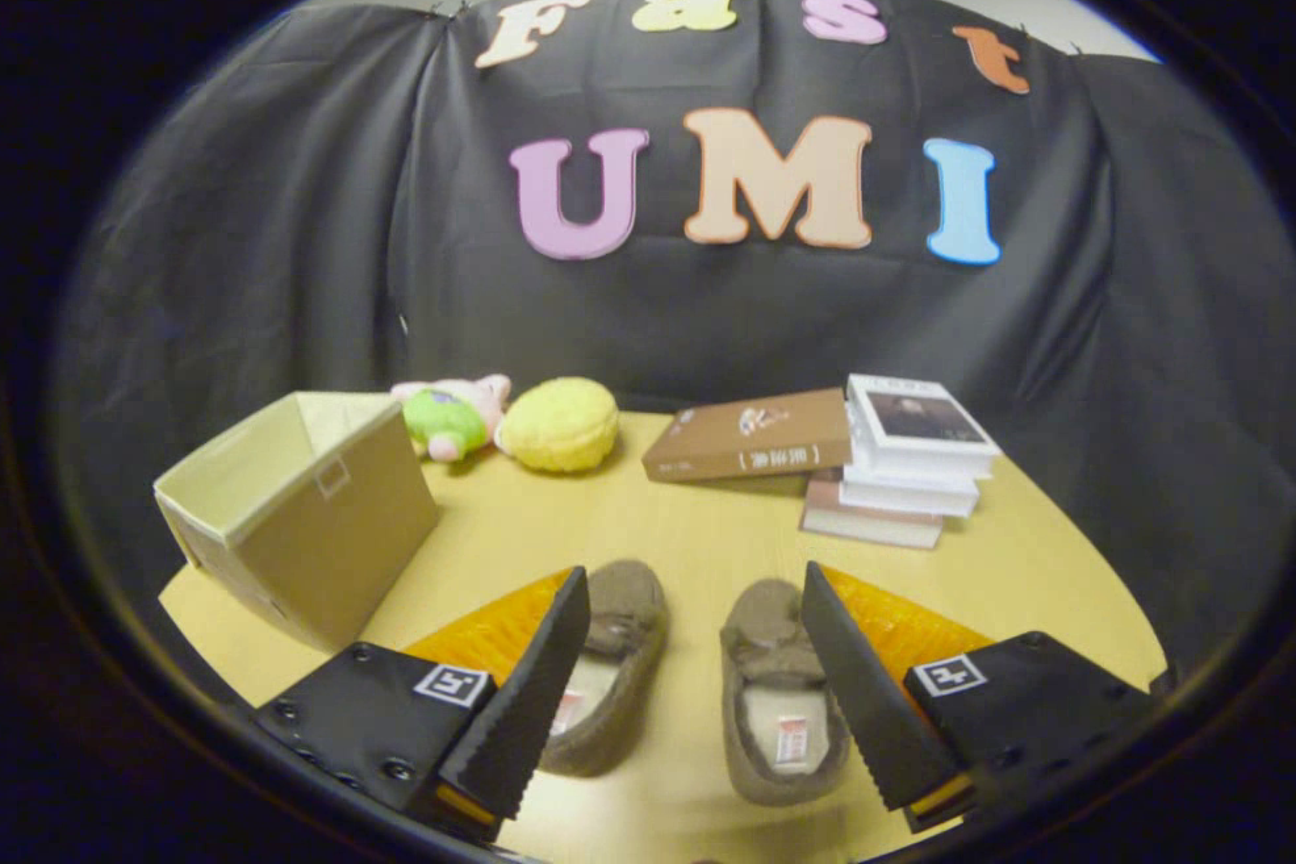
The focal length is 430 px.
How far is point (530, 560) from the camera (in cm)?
40.0
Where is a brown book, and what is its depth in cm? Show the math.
Pixel: (774, 434)
Edge pixels: (645, 455), (848, 426)
Span in pixels = sqrt((848 - 645)^2 + (455 - 426)^2) = 205 px
Real span ≈ 25.8 cm
Depth = focal length * real span / span in pixels = 430 * 25.8 / 205 = 54.1 cm
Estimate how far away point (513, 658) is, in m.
0.079
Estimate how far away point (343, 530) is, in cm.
26.1
